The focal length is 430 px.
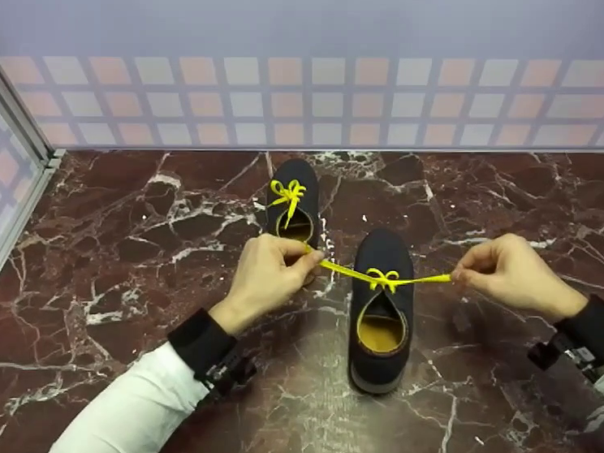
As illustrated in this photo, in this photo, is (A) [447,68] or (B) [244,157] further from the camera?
(B) [244,157]

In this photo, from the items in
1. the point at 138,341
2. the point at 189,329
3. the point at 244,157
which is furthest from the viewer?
the point at 244,157

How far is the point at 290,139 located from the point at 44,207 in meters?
0.47

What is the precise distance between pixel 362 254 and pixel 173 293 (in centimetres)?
30.1

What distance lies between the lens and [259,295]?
0.51 metres

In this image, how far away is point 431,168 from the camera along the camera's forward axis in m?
0.83

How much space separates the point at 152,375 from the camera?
450 millimetres

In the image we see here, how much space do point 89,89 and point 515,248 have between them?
773 millimetres

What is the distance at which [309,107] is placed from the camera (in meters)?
0.84

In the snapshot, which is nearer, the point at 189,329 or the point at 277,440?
the point at 189,329

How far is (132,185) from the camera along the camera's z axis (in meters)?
0.82

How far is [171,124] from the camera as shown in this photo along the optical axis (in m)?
0.87

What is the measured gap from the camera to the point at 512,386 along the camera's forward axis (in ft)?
1.85

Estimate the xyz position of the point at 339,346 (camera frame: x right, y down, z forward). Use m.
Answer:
(0.055, 0.172, 0.606)

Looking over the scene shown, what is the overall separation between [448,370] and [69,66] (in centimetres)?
80.6

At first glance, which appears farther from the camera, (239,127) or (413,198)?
(239,127)

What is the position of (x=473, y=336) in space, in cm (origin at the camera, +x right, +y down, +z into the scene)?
(25.3, 16.2, 60.9)

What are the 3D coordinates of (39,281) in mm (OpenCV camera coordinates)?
(-408, 86, 685)

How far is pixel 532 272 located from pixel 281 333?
0.35 m

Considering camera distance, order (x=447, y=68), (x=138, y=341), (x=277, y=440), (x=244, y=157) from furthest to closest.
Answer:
(x=244, y=157), (x=447, y=68), (x=138, y=341), (x=277, y=440)

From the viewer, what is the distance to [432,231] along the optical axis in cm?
73.1

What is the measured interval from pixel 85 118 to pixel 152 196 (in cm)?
23.1

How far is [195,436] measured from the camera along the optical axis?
1.750 ft
